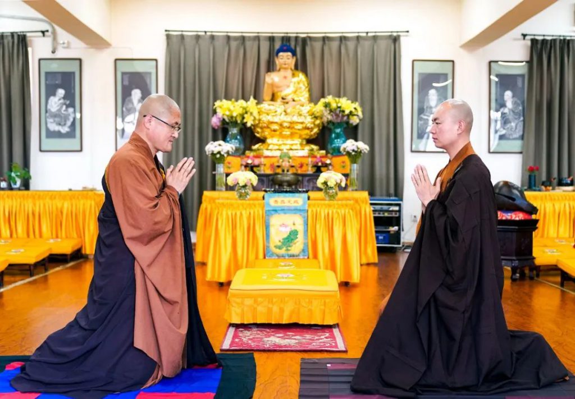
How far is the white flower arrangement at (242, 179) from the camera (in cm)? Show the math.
Opposite edges: (226, 179), (257, 178)
Physical span ≈ 28.1 cm
Apparent span = sqrt((257 - 226)^2 + (179 - 178)^2) = 31 px
Focal length ≈ 570 px
Distance = focal length * physical span / apparent span = 570 * 28.1 / 31 = 516.7 cm
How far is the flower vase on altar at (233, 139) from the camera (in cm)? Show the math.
Opposite edges: (230, 126), (238, 155)
Physical span ≈ 35.3 cm
Apparent span = sqrt((238 - 230)^2 + (155 - 126)^2) = 30 px
Distance = focal length * physical span / apparent span = 570 * 35.3 / 30 = 670.7 cm
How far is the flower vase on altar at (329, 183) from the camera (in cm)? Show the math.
Opposite edges: (331, 170), (331, 200)
Physical span ≈ 26.8 cm
Apparent span = 200 - 170 = 30 px
Distance = focal length * physical span / apparent span = 570 * 26.8 / 30 = 509.2 cm
